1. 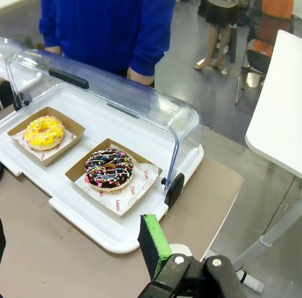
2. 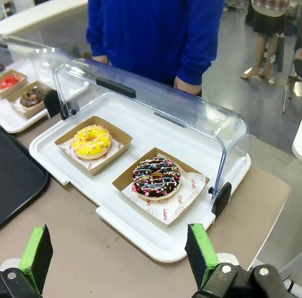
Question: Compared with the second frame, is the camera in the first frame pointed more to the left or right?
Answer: right

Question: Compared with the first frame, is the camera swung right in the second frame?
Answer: no

